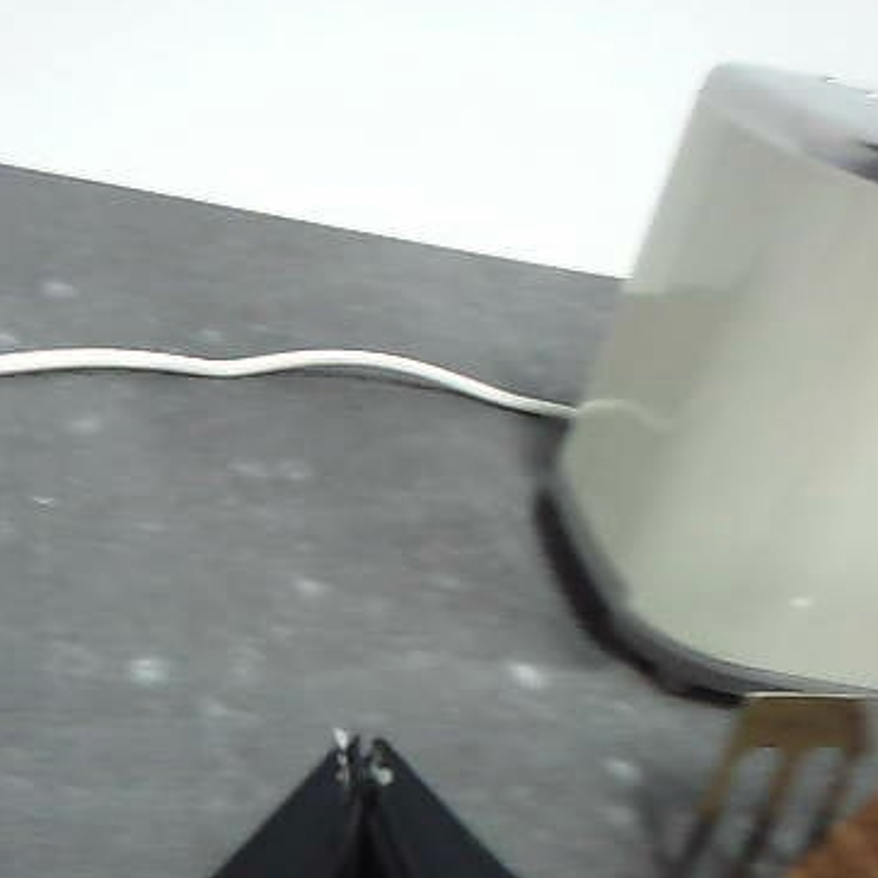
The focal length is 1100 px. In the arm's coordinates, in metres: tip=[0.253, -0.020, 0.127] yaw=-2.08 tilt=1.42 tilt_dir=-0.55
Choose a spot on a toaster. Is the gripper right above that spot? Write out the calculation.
Toaster: at (835, 475)
Going straight down, the gripper lands: below the picture
Offset right in the picture: about 0.144 m
Offset up in the picture: about 0.185 m
Picture right, in the arm's axes = (cos(yaw), sin(yaw)) = (cos(-2.08), sin(-2.08)) = (-0.487, -0.873)
Picture up, in the arm's axes = (-sin(yaw), cos(yaw)) = (0.873, -0.487)
Move = offset right * picture right + offset up * picture up = 0.144 * (-0.487, -0.873) + 0.185 * (0.873, -0.487) = (0.091, -0.216) m
New position = tip + move = (0.253, -0.020) + (0.091, -0.216) = (0.344, -0.236) m
Distance to move = sqrt(0.091^2 + (-0.216)^2) = 0.234 m
Lined up (within 0.02 m)? 0.234 >= 0.02, so no
